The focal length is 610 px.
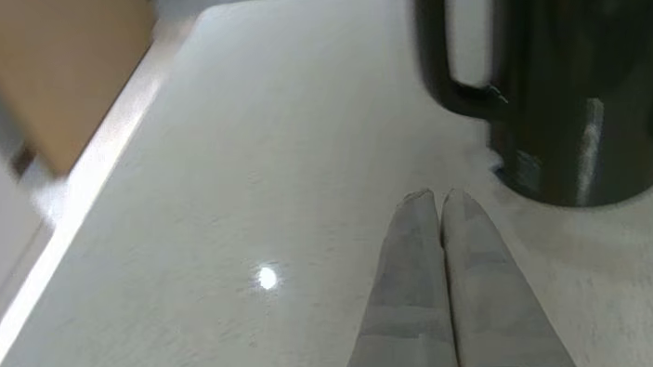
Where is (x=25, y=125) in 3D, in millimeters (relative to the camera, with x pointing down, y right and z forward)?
(-200, -1082, 2325)

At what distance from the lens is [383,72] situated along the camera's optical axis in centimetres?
65.3

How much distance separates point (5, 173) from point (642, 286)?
2.07 m

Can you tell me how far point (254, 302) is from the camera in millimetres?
444

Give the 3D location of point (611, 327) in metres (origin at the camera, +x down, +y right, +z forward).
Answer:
(0.090, 0.178, 0.358)

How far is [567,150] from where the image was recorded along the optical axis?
16.29 inches

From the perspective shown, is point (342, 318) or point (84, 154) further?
point (84, 154)

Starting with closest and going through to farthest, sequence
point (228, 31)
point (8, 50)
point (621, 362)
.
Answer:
1. point (621, 362)
2. point (228, 31)
3. point (8, 50)

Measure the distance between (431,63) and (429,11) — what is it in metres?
0.03

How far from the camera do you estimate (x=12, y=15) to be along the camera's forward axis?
7.539 feet

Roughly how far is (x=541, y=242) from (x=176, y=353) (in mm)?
271

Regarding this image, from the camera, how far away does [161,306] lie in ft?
1.52

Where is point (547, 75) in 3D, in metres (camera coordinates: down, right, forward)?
(-0.069, 0.143, 0.388)

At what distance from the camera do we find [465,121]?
557 millimetres

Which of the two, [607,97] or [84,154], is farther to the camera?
[84,154]

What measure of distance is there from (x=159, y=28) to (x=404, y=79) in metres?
3.15

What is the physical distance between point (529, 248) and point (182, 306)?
26.0cm

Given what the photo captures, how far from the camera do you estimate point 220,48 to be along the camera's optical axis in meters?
0.78

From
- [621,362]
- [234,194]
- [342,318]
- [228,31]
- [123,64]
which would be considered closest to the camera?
[621,362]

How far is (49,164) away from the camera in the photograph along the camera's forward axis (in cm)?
244.9

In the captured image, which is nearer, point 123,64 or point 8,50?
point 8,50

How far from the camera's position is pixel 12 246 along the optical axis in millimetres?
2029

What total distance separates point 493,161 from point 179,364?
29.5cm
